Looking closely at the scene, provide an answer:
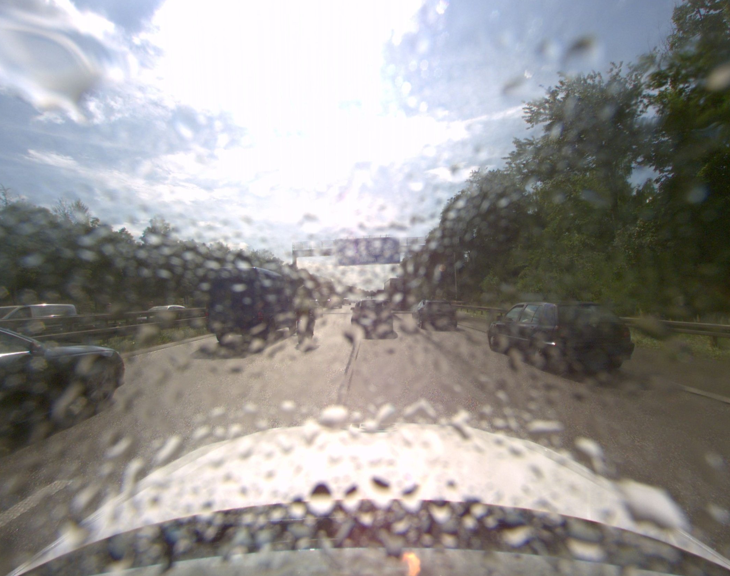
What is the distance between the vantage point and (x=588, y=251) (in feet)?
75.8

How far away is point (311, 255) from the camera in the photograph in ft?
138

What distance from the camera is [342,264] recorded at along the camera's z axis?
137 ft

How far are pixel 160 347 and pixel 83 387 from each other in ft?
23.9

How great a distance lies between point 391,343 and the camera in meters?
11.1

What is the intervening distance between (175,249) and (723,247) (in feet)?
253

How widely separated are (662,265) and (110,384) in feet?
69.7

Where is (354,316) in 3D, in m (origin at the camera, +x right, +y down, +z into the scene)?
(-0.40, 1.14, 13.57)

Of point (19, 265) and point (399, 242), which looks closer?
point (399, 242)

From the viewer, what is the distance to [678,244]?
52.3 feet

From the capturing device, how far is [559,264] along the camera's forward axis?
24269 mm

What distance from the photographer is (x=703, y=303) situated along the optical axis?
1233 centimetres

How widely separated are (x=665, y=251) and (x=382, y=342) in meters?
16.0

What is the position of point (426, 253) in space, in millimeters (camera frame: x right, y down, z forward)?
(9467, -5175, 51922)

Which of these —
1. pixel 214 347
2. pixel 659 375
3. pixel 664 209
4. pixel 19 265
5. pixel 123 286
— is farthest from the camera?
pixel 123 286

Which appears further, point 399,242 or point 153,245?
point 153,245

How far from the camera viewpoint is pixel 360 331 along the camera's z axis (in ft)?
44.8

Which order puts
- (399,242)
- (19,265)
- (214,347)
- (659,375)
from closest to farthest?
1. (659,375)
2. (214,347)
3. (399,242)
4. (19,265)

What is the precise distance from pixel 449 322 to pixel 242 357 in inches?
391

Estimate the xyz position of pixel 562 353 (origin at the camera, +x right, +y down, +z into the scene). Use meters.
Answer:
(3.67, 1.21, 6.27)

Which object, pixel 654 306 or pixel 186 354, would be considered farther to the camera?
pixel 654 306

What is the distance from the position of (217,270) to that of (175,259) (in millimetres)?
65782

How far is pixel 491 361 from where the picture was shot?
7.79 m
